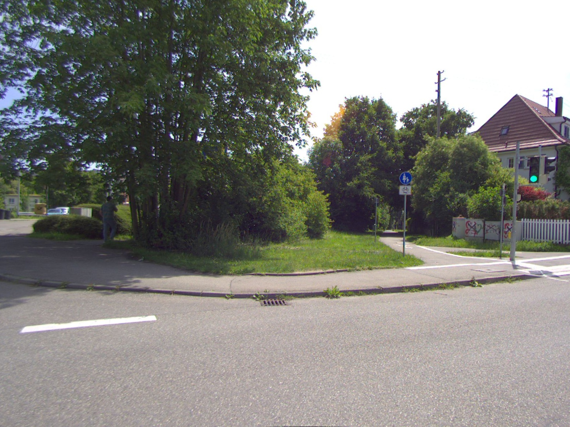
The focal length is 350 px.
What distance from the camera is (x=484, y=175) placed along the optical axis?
25699 mm

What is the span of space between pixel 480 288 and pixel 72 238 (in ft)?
48.5

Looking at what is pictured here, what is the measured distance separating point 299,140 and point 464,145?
18846 mm

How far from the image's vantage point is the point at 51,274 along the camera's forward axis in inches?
298

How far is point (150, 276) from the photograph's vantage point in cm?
797

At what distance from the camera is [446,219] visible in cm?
2383

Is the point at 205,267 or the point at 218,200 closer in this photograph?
the point at 205,267

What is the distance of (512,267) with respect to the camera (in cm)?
1033

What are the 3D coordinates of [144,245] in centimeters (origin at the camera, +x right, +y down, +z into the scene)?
(-490, 108, 1269)

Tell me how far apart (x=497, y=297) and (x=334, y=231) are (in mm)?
24701

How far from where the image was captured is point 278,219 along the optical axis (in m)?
19.3

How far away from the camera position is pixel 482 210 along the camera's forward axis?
746 inches

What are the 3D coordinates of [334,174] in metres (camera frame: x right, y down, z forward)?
(5.02, -3.72, 34.97)

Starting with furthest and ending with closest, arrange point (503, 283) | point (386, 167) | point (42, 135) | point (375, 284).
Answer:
point (386, 167), point (42, 135), point (503, 283), point (375, 284)

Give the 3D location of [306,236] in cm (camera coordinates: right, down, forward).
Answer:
(115, 118, 1874)

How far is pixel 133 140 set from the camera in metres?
10.8

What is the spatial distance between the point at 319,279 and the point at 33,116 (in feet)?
34.6

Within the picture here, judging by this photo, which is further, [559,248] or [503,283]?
[559,248]

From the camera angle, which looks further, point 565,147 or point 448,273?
point 565,147

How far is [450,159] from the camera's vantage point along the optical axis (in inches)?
1036

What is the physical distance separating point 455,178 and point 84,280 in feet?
83.4

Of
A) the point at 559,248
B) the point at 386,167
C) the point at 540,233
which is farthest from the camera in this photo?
the point at 386,167

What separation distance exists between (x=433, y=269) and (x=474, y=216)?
12.9 m
